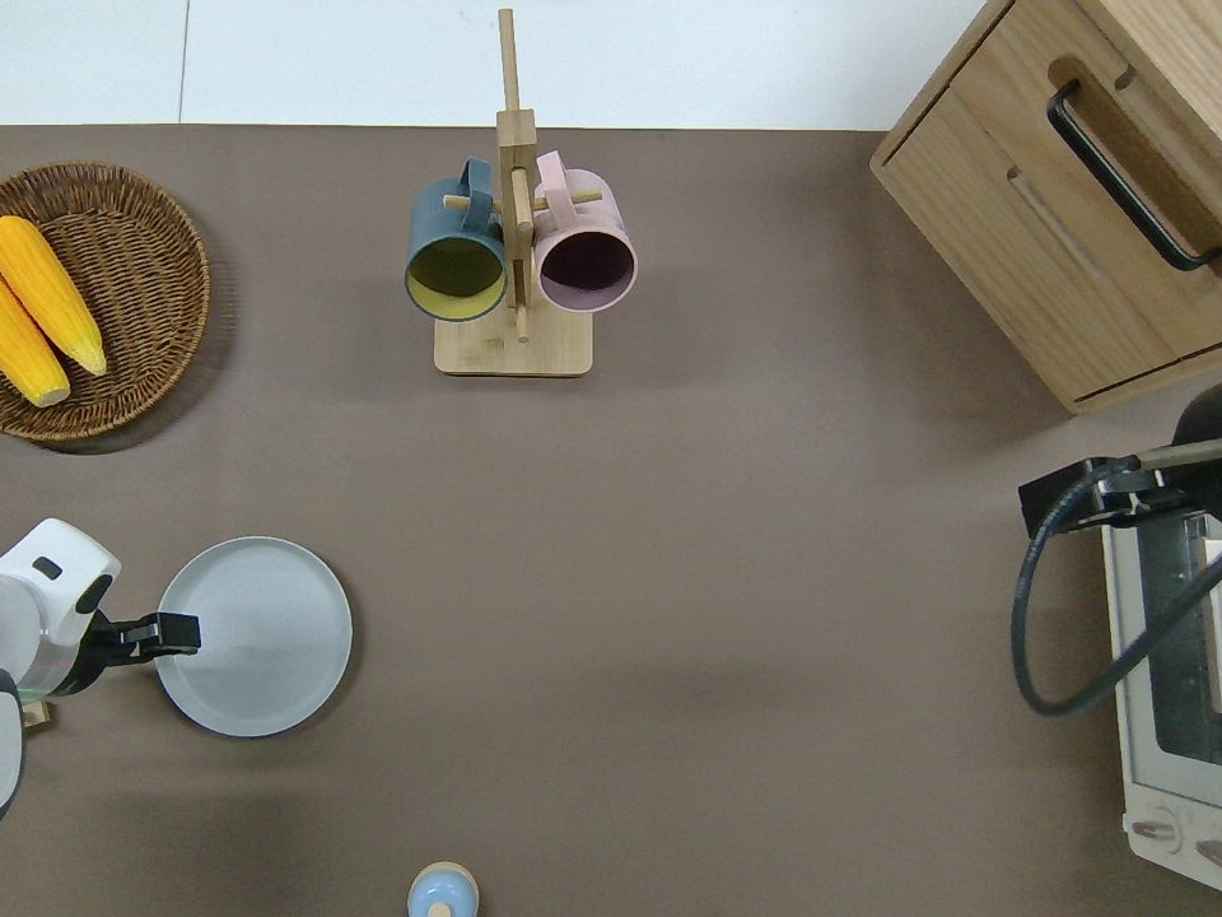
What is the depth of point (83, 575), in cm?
62.0
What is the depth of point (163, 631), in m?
0.71
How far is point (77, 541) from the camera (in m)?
0.63
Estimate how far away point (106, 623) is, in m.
0.69
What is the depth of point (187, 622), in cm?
74.5
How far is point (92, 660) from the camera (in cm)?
66.2
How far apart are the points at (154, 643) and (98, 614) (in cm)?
4.7
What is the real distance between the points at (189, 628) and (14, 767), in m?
0.22
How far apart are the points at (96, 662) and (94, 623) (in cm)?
3.0
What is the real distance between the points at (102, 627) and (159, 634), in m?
0.04
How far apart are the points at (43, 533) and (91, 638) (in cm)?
8.8
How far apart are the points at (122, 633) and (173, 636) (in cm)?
3.8
